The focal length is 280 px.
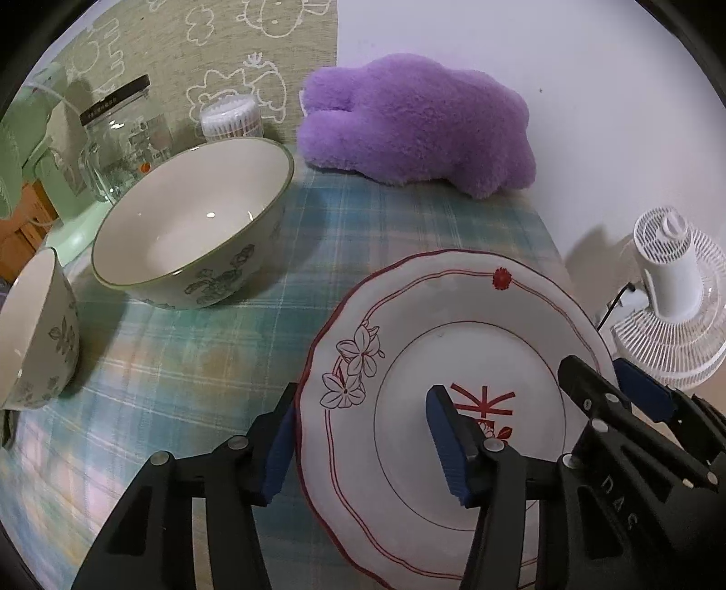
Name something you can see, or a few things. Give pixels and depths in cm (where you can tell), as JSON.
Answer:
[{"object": "smaller bowl", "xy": [32, 327]}, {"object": "glass jar", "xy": [118, 141]}, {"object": "purple plush toy", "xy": [418, 127], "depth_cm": 17.9}, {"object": "cotton-swab tub", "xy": [232, 120], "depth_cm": 17.4}, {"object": "large floral bowl", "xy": [195, 223], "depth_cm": 15.3}]

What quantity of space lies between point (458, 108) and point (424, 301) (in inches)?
6.44

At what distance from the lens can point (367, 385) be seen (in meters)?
0.122

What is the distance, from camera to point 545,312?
140 mm

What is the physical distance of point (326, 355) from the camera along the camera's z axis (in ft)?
0.369

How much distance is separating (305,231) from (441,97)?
0.153 metres

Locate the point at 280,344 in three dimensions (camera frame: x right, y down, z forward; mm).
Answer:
(-47, 16, 148)

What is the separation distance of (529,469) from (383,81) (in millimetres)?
262

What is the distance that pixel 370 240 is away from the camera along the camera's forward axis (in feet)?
0.621

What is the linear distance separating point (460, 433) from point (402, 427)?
4.6cm

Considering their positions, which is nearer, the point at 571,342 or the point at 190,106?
the point at 571,342

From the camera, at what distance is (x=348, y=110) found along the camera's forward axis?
7.72 inches

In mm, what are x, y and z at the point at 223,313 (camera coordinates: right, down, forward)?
(-87, -2, 155)

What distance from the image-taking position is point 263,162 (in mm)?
135

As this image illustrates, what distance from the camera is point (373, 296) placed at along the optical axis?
0.423 ft

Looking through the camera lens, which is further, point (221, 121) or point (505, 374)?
point (221, 121)

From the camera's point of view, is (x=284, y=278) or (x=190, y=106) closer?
(x=284, y=278)

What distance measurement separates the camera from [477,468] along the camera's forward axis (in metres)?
0.069
